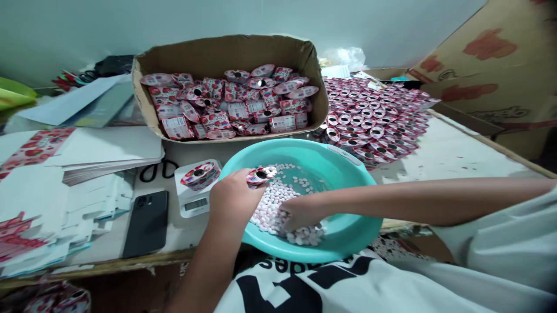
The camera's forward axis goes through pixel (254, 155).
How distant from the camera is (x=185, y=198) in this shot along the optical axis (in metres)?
0.343

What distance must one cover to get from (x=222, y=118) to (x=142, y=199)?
0.378 meters

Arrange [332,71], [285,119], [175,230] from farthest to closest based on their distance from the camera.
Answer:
1. [332,71]
2. [285,119]
3. [175,230]

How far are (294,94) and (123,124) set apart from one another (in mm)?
556

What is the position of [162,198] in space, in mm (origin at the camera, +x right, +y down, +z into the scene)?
(-245, 152, 364)

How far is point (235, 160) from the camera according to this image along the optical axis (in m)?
0.324

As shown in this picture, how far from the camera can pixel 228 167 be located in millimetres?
313

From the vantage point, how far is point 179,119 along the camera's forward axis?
16.15 inches

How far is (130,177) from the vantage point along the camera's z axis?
408mm

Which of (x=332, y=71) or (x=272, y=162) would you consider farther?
(x=332, y=71)

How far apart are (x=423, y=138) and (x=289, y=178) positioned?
55.6 centimetres

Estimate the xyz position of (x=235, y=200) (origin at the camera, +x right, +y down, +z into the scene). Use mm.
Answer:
(-31, 91, 210)

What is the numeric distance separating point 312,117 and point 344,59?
2.359 feet

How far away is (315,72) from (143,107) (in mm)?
499

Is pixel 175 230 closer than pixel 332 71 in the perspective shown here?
Yes

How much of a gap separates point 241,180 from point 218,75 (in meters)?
0.511

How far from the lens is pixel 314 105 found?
0.463 meters

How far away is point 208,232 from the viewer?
7.91 inches

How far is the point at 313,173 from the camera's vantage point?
1.307ft

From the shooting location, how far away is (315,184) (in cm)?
37.6

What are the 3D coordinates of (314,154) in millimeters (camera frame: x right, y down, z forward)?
(153, -2, 354)

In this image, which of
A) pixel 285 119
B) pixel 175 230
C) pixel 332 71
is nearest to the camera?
pixel 175 230
